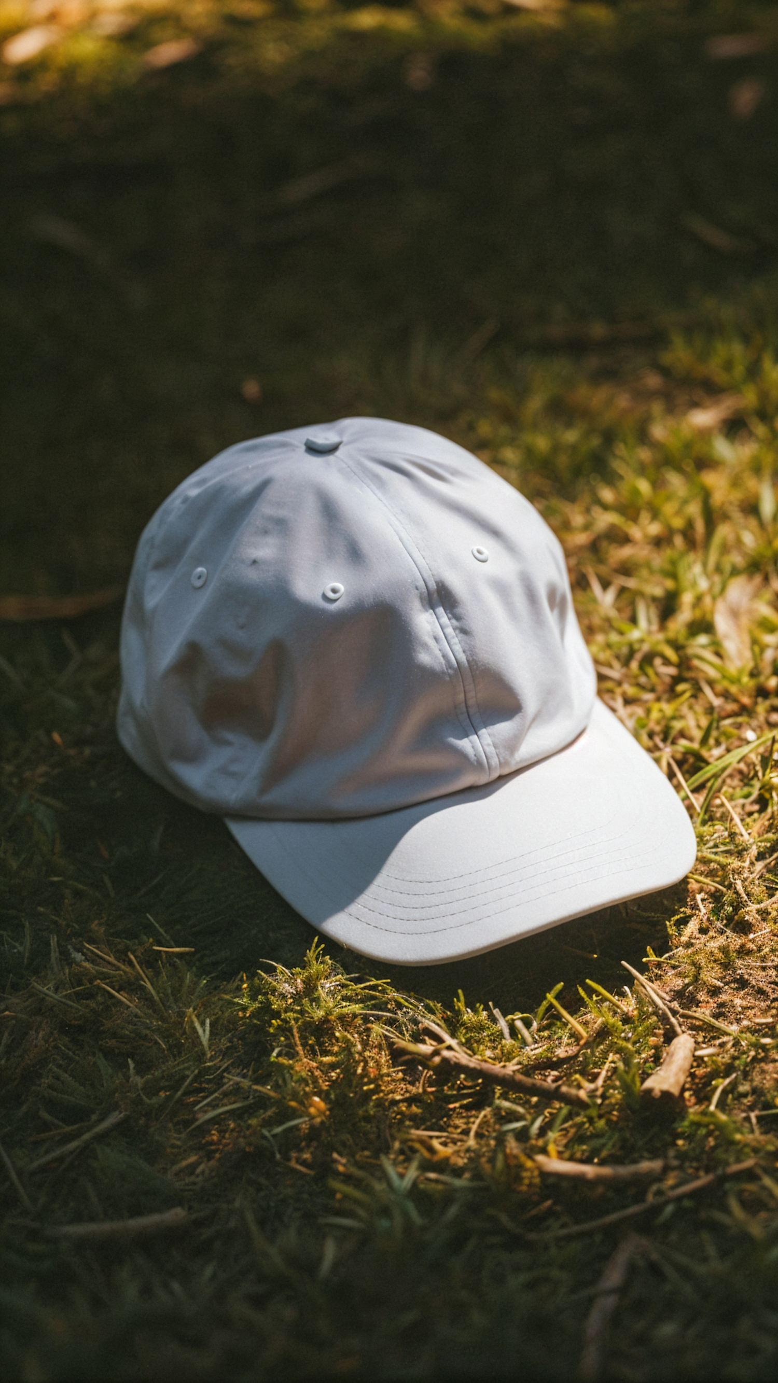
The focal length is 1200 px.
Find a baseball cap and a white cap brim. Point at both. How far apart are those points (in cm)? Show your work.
Baseball cap: pixel (388, 696), depth ~ 46.6 cm
White cap brim: pixel (485, 855), depth ~ 45.7 cm
Offset across the image ~ 7.1 cm
Depth offset = 46.6 - 45.7 = 0.9 cm
Straight-line distance = sqrt(offset across the image**2 + depth offset**2) = sqrt(7.1**2 + 0.9**2) = 7.2 cm
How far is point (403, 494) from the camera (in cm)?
48.9
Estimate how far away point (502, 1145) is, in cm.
42.0
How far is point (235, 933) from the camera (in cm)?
49.9
